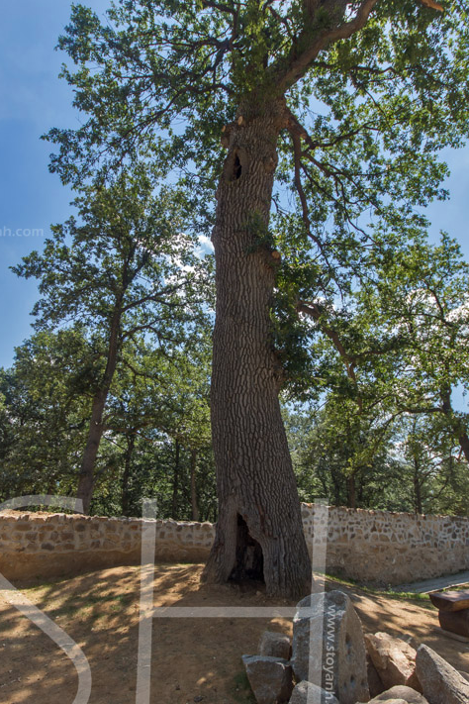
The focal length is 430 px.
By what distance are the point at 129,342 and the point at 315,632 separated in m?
12.9

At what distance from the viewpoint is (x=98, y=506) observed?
22.2 meters

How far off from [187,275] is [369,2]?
875 centimetres

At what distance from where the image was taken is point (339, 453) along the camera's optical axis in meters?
19.1

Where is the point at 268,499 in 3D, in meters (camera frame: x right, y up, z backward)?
(0.42, -1.85, -5.46)

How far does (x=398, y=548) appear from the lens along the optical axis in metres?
10.9

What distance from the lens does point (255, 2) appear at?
23.7 feet

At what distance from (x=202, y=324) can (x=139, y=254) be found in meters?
3.06

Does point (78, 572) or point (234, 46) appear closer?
point (78, 572)

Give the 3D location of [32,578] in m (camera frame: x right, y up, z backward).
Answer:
(-2.97, -3.33, -6.19)

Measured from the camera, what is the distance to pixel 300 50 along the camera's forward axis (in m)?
7.07

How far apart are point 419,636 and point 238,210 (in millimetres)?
6241

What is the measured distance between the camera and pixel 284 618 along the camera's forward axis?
184 inches

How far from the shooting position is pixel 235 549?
18.3 feet

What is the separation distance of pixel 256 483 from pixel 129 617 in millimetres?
2094

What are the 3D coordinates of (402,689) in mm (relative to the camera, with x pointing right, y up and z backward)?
(1147, -2318, -3021)

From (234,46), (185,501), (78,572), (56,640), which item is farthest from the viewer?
(185,501)

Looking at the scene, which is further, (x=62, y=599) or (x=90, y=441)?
(x=90, y=441)

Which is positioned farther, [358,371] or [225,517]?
[358,371]

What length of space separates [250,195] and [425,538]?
9923mm

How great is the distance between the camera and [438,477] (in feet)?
80.2

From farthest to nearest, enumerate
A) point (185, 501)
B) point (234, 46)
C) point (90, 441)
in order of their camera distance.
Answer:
1. point (185, 501)
2. point (90, 441)
3. point (234, 46)

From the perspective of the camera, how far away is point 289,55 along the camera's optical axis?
23.7 ft
